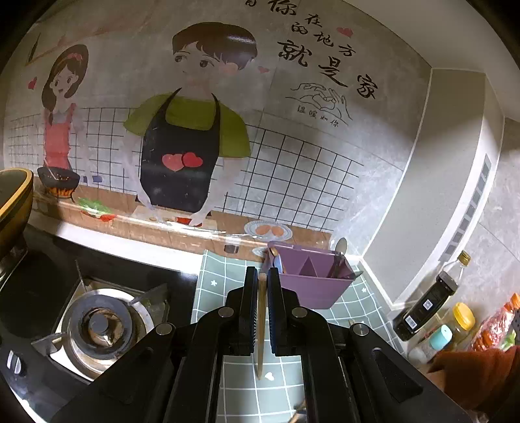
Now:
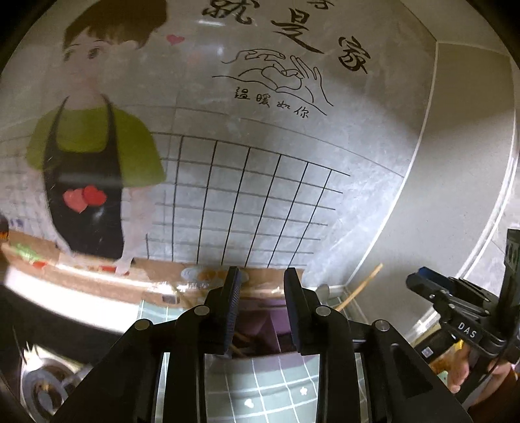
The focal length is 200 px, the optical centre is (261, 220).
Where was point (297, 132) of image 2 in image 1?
[331, 135]
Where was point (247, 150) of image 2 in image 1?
[302, 143]
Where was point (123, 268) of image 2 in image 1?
[198, 220]
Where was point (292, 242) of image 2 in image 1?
[325, 209]
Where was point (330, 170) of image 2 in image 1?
[350, 160]
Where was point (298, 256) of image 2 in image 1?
[328, 222]
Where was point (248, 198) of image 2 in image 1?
[299, 173]
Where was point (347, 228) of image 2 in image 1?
[362, 204]
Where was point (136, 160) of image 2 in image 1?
[232, 139]
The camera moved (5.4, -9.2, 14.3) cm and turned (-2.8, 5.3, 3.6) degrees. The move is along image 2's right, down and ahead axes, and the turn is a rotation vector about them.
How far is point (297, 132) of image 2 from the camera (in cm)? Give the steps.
Same point in image 1: (331, 135)
Lens distortion: too large to triangulate
Estimated depth ≈ 22.9 cm
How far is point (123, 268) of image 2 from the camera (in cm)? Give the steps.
Same point in image 1: (198, 220)
Lens distortion: too large to triangulate
Estimated depth ≈ 27.5 cm
